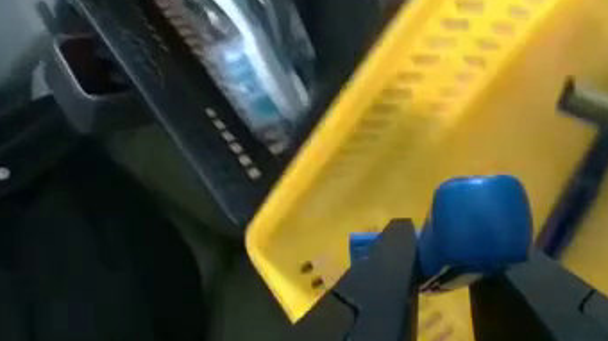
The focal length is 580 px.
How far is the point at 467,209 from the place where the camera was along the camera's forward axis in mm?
75

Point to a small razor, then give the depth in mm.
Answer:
[476, 218], 74 mm

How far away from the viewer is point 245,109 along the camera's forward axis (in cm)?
23.5

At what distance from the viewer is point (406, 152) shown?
197 millimetres

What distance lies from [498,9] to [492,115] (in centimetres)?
4.5

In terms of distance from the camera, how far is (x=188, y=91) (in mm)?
255

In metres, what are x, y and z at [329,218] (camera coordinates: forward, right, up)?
(0.211, 0.010, -0.017)

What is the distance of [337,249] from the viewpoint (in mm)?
218

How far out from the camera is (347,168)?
7.60 inches

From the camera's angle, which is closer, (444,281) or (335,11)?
(444,281)

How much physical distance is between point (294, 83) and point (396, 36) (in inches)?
3.22

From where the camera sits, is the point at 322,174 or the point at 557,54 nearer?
the point at 557,54

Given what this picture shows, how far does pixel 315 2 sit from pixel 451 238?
17.5 cm

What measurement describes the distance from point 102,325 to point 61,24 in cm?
27.9

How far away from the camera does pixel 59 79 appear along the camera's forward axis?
297 mm

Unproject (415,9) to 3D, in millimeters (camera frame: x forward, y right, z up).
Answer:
(144, 29, 41)

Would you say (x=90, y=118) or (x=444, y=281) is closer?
(x=444, y=281)

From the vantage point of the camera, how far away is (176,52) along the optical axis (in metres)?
0.266
